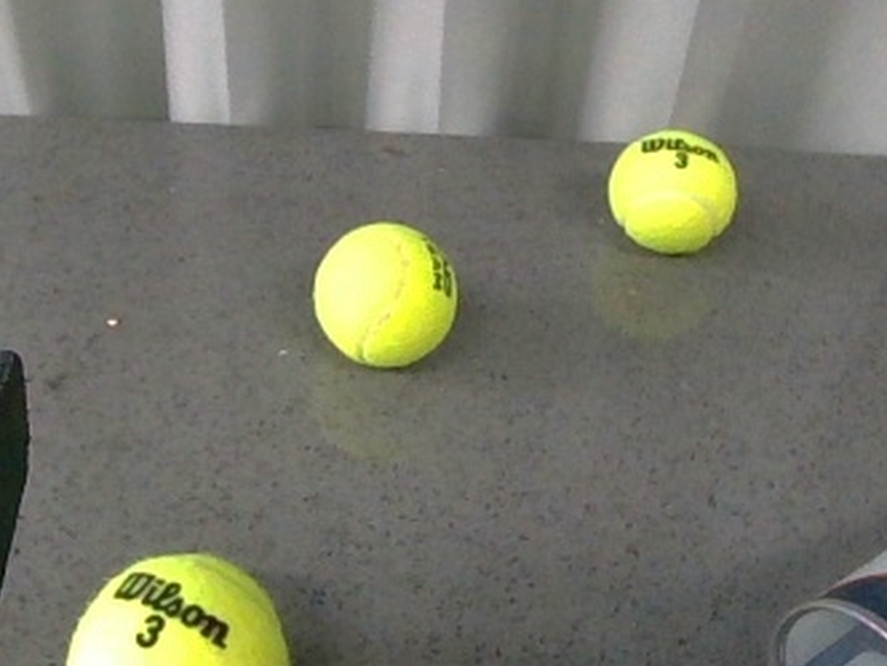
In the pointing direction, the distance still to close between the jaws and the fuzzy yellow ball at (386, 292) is 0.306 m.
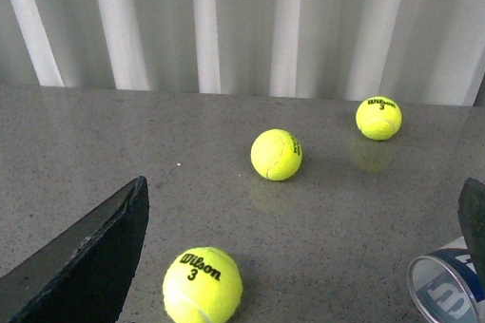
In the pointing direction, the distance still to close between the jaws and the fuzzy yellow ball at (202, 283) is 0.118 m.
